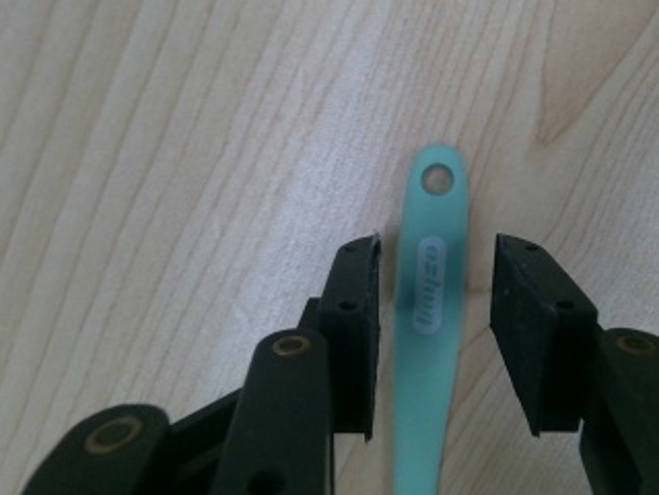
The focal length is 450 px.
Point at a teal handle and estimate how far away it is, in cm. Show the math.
Pixel: (429, 341)
Endpoints: (396, 318), (462, 321)
Span in the image = √((462 − 396)² + (321 − 318)²) = 66 px
Actual span ≈ 1.7 cm
Distance from the camera = focal length × actual span ÷ span in the image = 450 × 1.7 ÷ 66 = 11.6 cm
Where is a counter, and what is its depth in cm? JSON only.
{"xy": [161, 155], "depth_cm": 11.9}
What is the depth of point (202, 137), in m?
0.118
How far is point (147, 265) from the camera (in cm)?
12.3
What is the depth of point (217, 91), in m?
0.117
